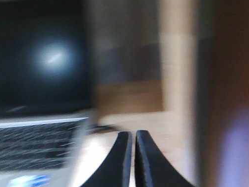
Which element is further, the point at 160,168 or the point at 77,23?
the point at 77,23

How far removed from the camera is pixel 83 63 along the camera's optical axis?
463mm

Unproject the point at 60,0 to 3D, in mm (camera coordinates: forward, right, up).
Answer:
(458, -117, 173)

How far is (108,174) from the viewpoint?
0.079 meters

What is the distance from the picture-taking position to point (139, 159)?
0.303 ft

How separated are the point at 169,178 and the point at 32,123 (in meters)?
0.426

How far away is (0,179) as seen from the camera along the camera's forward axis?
35.8 cm

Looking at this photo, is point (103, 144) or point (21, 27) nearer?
point (103, 144)

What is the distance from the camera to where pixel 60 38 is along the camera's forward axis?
461mm

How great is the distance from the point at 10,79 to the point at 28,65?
44 mm

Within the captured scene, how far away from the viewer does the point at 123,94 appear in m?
0.532

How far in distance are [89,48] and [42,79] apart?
0.347 feet

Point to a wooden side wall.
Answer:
(242, 96)

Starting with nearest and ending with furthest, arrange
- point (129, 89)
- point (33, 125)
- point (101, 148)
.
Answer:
point (101, 148)
point (33, 125)
point (129, 89)

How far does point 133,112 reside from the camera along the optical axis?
46.4 centimetres

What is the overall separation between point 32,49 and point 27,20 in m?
0.055

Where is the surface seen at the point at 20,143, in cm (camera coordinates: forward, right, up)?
(41.8, -17.0, -8.2)

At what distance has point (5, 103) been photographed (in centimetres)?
48.4
